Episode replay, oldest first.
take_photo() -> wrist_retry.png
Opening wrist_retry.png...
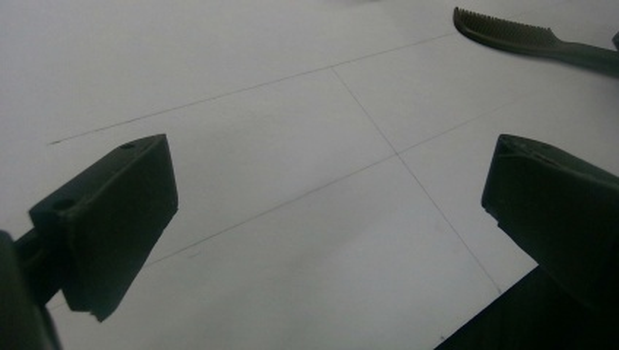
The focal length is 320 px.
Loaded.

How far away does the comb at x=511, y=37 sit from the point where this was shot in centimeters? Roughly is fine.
32
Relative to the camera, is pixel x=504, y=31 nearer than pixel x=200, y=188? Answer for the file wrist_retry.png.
no
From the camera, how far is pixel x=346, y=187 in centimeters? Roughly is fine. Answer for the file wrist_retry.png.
21
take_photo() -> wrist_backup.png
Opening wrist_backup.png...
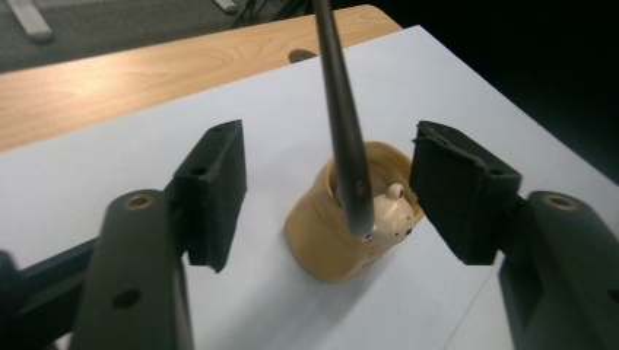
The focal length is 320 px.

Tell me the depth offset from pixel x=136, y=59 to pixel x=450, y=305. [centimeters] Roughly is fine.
-7
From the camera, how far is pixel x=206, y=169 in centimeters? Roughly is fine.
8
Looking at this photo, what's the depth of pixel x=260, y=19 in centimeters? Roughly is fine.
159
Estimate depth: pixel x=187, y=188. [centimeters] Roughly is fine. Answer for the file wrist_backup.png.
8
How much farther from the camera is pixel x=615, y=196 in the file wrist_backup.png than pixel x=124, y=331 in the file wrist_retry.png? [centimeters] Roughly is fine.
29
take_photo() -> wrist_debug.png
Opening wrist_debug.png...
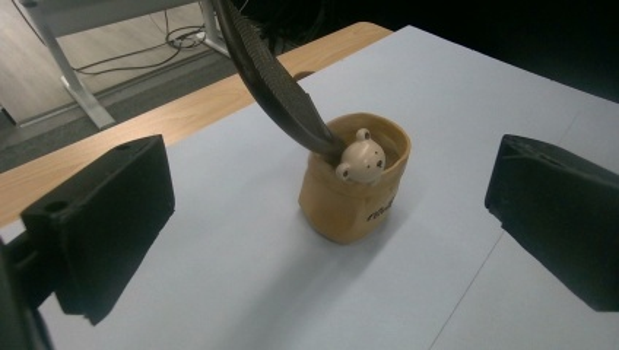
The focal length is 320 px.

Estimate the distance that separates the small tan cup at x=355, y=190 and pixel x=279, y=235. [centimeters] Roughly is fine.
9
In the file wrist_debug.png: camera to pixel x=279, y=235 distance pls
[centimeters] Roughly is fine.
27
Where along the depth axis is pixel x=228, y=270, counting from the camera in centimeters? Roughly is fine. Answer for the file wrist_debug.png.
24
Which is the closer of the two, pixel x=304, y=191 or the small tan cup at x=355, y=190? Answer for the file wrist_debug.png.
small tan cup at x=355, y=190
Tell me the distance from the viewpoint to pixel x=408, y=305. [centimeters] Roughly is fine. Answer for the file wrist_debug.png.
23
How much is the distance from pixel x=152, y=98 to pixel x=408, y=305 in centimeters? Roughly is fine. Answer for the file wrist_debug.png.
157
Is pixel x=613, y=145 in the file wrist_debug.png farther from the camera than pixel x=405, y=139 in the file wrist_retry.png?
yes
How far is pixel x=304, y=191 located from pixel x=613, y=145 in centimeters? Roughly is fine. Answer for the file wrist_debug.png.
39
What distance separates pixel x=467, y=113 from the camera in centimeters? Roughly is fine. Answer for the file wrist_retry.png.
26
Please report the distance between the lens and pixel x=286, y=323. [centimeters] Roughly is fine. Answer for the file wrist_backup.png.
21
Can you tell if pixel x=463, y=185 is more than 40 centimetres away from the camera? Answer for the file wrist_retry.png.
no
